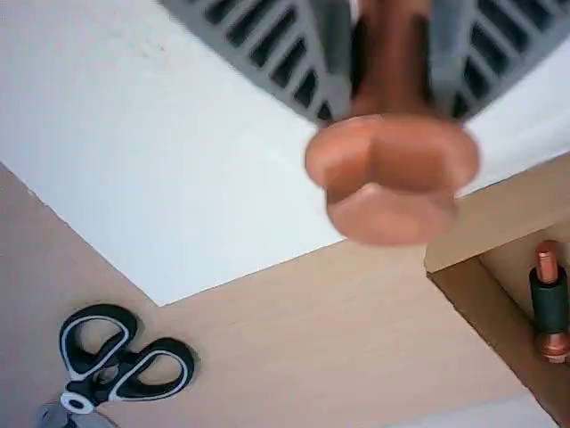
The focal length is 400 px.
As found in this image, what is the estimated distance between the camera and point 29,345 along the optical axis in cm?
29.7

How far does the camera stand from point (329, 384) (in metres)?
0.30

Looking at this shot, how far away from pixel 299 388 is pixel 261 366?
33 millimetres

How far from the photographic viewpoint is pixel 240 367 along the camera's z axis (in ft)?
0.98

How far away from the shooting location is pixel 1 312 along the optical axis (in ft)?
0.95

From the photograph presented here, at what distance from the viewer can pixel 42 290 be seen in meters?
0.28

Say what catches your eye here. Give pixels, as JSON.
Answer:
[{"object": "bolt", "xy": [392, 170]}]

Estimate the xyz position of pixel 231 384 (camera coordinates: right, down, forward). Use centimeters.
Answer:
(-4.0, 12.7, 30.1)

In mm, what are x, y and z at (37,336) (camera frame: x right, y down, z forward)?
(-180, 89, 295)

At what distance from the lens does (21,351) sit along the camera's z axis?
299 millimetres

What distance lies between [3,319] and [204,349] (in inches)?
5.76

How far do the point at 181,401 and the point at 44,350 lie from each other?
108mm

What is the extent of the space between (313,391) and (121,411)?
14.8cm

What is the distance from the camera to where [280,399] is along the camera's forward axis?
0.993ft

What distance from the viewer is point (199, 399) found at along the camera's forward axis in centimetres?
30.6
